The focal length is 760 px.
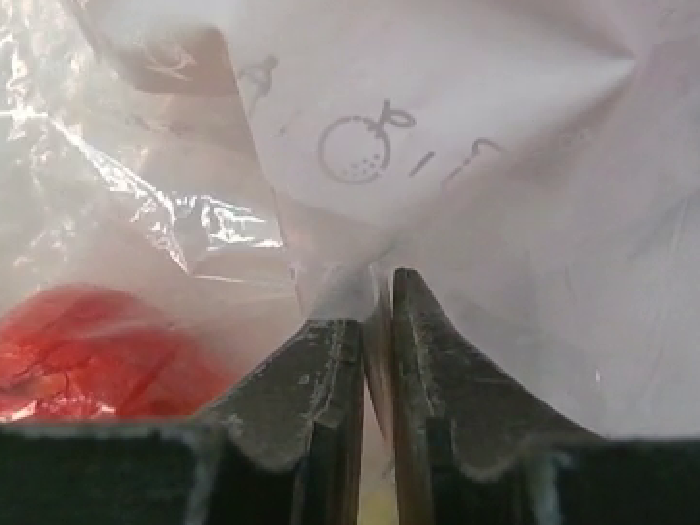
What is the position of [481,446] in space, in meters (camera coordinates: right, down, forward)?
(0.012, 0.017, 0.070)

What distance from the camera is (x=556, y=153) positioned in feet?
0.554

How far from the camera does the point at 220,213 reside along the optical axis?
0.169 m

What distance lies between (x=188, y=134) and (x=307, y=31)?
6.0 cm

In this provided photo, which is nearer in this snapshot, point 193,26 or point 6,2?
point 193,26

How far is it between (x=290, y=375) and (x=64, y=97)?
0.345 feet

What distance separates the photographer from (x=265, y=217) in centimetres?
16.8

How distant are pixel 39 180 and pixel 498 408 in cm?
12.8

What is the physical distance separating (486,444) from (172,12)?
0.083 metres

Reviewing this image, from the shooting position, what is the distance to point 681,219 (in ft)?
0.585

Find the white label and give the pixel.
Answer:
(398,103)

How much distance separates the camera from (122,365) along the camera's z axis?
141 mm

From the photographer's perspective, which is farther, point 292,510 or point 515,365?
point 515,365

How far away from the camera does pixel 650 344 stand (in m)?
0.183

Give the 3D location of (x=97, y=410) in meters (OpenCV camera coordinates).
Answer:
(-0.044, 0.025, 0.135)

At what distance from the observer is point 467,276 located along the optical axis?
6.95 inches

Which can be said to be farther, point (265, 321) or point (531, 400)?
point (265, 321)

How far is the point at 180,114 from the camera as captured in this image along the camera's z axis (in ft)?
0.550
